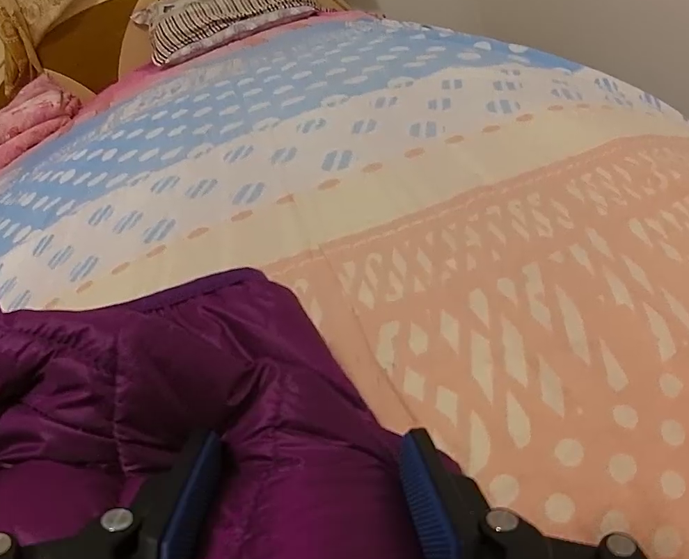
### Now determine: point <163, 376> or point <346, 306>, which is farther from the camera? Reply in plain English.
Point <346, 306>, it's more distant.

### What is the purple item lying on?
A patterned bedspread

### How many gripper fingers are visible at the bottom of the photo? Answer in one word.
Two

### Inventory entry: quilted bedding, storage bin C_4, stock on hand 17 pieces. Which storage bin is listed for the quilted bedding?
The quilted bedding is listed in storage bin C_4.

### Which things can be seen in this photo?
A purple padded jacket, a patterned bedspread, a striped pillow, some pink fabric, part of a headboard and two gripper fingers.

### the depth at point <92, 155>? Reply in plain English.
It's 54.4 cm away.

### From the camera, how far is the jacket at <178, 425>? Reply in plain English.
It's about 10.5 cm away.

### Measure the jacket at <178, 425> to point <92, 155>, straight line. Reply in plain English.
Straight line: 59.6 cm.

